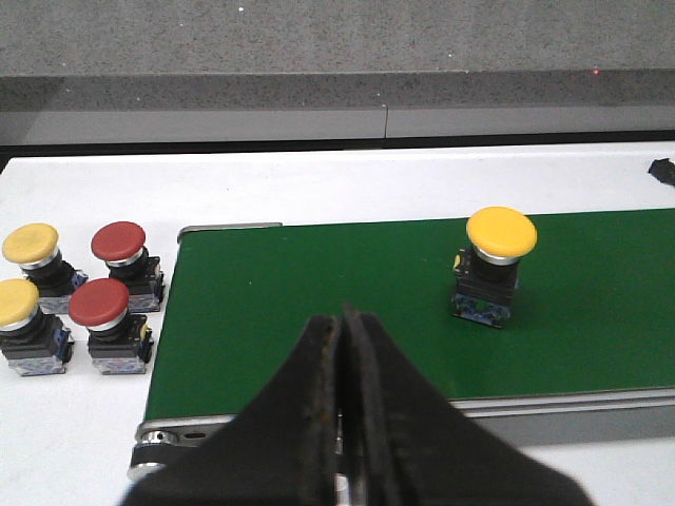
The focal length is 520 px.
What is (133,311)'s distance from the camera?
16.53 inches

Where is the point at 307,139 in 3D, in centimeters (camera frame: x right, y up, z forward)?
(-3.5, 10.0, 57.6)

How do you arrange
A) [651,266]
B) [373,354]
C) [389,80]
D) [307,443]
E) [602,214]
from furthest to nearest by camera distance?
1. [389,80]
2. [602,214]
3. [651,266]
4. [373,354]
5. [307,443]

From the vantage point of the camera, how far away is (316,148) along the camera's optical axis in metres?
0.583

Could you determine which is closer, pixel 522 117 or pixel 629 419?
pixel 629 419

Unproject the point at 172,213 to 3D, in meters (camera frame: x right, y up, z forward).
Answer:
(-0.161, 0.016, 0.504)

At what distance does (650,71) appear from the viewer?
523 mm

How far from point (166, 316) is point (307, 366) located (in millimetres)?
274

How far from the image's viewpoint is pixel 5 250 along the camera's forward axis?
0.370m

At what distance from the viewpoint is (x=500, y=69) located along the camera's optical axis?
51.4 cm

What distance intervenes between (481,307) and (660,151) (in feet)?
1.267

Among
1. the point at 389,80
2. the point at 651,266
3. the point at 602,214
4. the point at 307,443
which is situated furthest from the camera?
the point at 389,80

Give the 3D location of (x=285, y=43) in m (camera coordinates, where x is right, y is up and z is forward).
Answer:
(-0.056, 0.197, 0.550)

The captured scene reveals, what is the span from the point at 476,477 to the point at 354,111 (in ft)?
1.680

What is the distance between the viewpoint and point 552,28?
22.71 inches

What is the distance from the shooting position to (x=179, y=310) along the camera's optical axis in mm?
343

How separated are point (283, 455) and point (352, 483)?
4.1 cm

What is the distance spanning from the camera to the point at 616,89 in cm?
53.8

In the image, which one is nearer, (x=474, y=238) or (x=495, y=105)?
(x=474, y=238)

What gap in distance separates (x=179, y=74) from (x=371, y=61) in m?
0.189

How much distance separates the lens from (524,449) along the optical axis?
0.349m

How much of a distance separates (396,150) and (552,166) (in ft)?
0.546

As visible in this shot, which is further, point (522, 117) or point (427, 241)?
point (522, 117)
